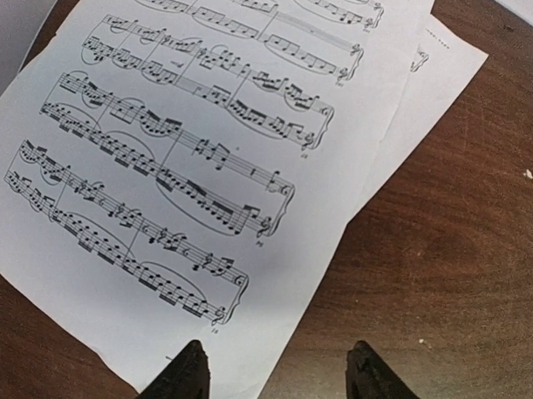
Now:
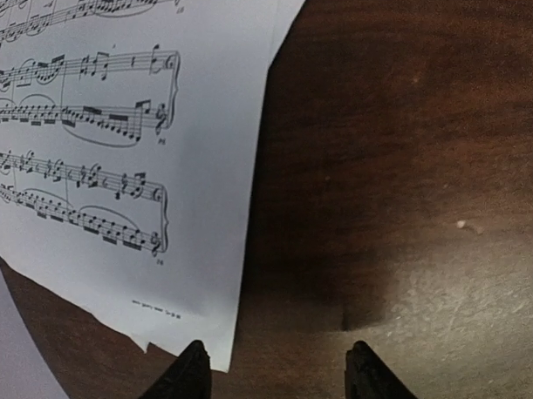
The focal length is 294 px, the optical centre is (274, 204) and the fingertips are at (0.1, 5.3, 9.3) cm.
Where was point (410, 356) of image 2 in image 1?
out of view
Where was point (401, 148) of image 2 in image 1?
[400, 291]
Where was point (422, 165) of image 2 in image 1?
[408, 303]
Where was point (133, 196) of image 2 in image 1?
[213, 273]
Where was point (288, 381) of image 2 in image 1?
out of view
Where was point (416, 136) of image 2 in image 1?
[410, 286]
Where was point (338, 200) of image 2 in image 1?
[358, 315]
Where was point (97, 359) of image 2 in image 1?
out of view
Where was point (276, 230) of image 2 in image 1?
[315, 326]
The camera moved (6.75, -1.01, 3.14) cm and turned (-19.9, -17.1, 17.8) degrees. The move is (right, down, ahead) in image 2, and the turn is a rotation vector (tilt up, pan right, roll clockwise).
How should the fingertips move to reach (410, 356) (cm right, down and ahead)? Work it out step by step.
Same point in image 1: out of view, so can't triangulate
Depth by eye ≈ 10.1 cm
Right of the camera ≈ 5.6 cm
Down from the camera ≈ 6.2 cm
From the fingertips = (right, down, depth) - fingertips = (5.6, 6.2, 10.1) - (0.1, 5.3, 9.3) = (5.5, 0.9, 0.8) cm
Between the fingers? no
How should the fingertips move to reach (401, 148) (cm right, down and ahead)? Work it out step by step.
Same point in image 1: (400, 291)
Lens distortion: too large to triangulate
Depth by eye ≈ 8.3 cm
Right of the camera ≈ 3.9 cm
Down from the camera ≈ -1.7 cm
From the fingertips = (right, down, depth) - fingertips = (3.9, -1.7, 8.3) - (0.1, 5.3, 9.3) = (3.8, -7.0, -1.0) cm
Between the fingers? no
